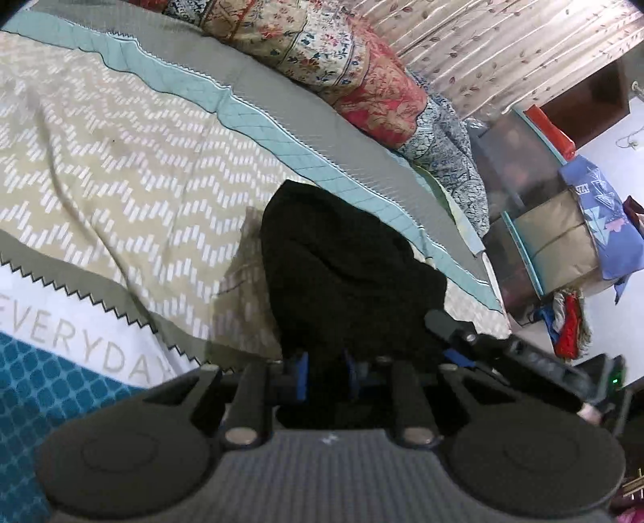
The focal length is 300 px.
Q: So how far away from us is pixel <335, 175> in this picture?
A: 45.7 cm
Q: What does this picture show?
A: A black gripper is held over a bed with a patterned cover and a dark piece of fabric on it, with a pillow, a curtain and stored household items in the background.
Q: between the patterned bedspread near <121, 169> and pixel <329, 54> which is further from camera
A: pixel <329, 54>
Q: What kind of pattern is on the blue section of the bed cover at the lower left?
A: It has a repeating lattice-like pattern in shades of blue.
